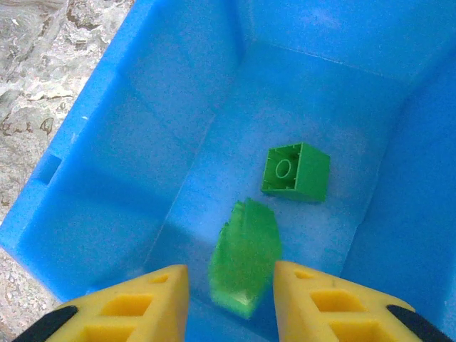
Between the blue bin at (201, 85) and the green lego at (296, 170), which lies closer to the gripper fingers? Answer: The green lego.
